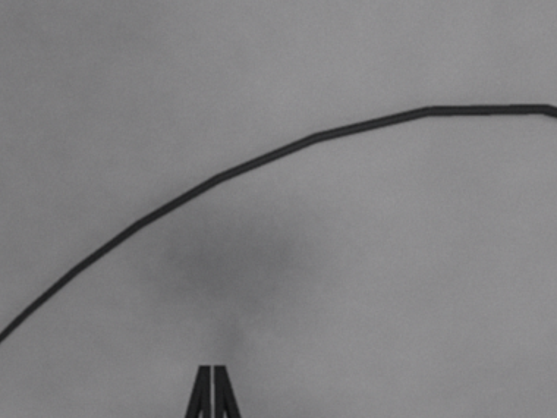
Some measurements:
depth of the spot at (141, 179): 5.0 in
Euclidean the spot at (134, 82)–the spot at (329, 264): 3.7 in
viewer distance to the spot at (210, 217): 5.4 in
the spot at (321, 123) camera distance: 5.1 in
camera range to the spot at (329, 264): 6.0 in
